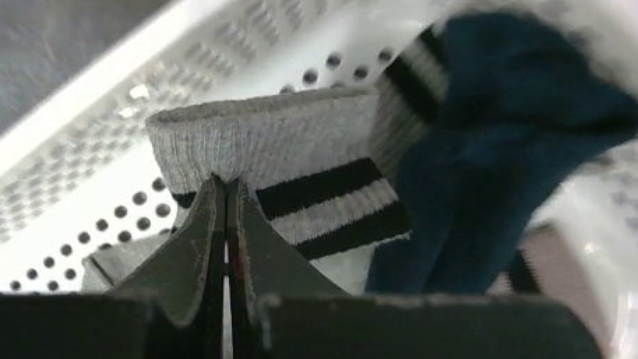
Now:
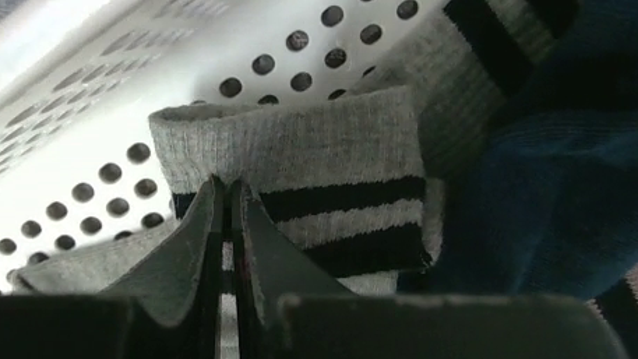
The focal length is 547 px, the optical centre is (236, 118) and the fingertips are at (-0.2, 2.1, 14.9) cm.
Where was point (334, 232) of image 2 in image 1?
[322, 223]
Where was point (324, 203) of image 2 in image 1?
[311, 194]
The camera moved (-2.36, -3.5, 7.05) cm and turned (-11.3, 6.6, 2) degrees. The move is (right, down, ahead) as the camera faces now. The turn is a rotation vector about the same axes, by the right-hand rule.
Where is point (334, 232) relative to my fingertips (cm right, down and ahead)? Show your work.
Match in image 1: (322, 223)
Lens distortion: small
With the camera's turn undone = (322, 223) rotated by (11.3, -6.6, -2) degrees = (259, 111)
Parallax in y = 111 - 232 = -121 px
Pixels from centre = 111 - 118 = -7 px
Depth = (focal length * move down - pixels from centre * move ahead) / parallax = (547 * (-3.5) - (-7) * 7.05) / (-121) = (-1914.5 - (-49.35)) / (-121) = -1865.15 / (-121) = 15.4 cm
Right of the camera = (x - centre x) * depth / focal length = (334 - 236) * 15.4 / 547 = 2.8 cm
Down from the camera = (y - centre y) * depth / focal length = (232 - 118) * 15.4 / 547 = 3.2 cm
Offset = (right, down, depth) - fingertips = (2.8, 3.2, 15.4) - (-0.2, 2.1, 14.9) = (3.0, 1.1, 0.5) cm
Between the fingers? maybe
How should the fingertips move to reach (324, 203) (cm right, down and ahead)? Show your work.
Match in image 1: (311, 194)
Lens distortion: small
With the camera's turn undone = (311, 194) rotated by (11.3, -6.6, -2) degrees = (248, 84)
Parallax in y = 84 - 203 = -119 px
Pixels from centre = 84 - 118 = -34 px
Depth = (focal length * move down - pixels from centre * move ahead) / parallax = (547 * (-3.5) - (-34) * 7.05) / (-119) = (-1914.5 - (-239.7)) / (-119) = -1674.8 / (-119) = 14.1 cm
Right of the camera = (x - centre x) * depth / focal length = (324 - 236) * 14.1 / 547 = 2.3 cm
Down from the camera = (y - centre y) * depth / focal length = (203 - 118) * 14.1 / 547 = 2.2 cm
Offset = (right, down, depth) - fingertips = (2.3, 2.2, 14.1) - (-0.2, 2.1, 14.9) = (2.5, 0.1, -0.8) cm
Between the fingers? maybe
